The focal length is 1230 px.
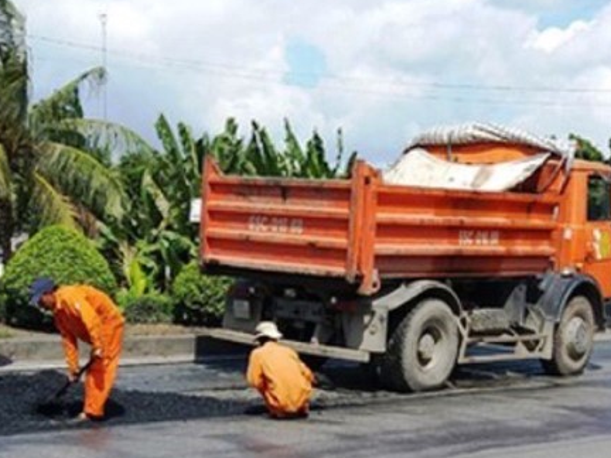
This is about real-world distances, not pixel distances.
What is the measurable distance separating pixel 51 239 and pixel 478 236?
5075 millimetres

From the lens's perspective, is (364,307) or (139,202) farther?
(139,202)

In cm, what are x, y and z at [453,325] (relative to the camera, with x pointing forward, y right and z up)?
(1240, 149, -97)

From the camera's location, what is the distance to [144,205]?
17.5m

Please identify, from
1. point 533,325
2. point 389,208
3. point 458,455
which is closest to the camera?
point 458,455

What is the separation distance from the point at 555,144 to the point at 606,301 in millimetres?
2102

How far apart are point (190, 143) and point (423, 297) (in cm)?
636

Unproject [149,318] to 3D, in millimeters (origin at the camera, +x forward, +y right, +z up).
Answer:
(15524, -1980, -1138)

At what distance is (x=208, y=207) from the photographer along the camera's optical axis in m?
12.8

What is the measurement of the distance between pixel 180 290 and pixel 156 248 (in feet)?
6.14

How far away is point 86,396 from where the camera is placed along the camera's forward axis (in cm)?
928

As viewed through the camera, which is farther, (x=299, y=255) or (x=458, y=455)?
(x=299, y=255)

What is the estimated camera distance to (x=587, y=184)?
14089mm

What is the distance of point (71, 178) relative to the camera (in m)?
17.3

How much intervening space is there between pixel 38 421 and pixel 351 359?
352 centimetres

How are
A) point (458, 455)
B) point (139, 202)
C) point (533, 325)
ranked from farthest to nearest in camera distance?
point (139, 202)
point (533, 325)
point (458, 455)

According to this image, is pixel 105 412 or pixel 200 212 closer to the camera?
pixel 105 412

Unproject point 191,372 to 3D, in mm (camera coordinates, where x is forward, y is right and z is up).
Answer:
(12858, -1193, -1504)

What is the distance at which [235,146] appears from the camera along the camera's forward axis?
17.5 m

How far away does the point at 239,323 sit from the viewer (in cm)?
1266

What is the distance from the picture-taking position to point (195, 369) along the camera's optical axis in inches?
517

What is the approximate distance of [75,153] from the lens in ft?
56.8

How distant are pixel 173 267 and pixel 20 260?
305 centimetres
